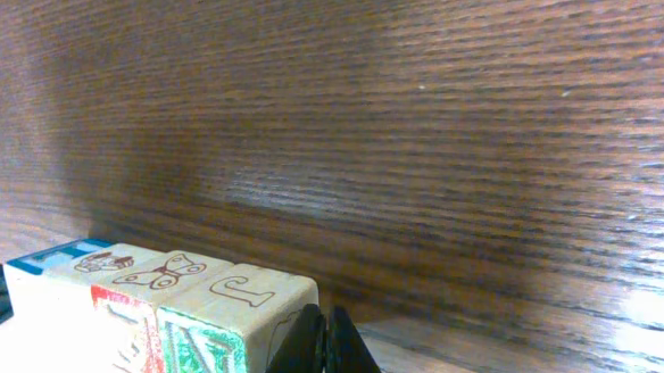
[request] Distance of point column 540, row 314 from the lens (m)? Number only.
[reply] 0.077
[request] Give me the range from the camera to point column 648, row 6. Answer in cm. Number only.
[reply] 6.2
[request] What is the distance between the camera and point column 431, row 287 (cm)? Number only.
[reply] 8.8
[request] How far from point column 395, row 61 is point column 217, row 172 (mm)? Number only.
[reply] 64
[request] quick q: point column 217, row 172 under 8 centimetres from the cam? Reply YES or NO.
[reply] NO
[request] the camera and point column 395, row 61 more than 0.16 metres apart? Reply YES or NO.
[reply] NO
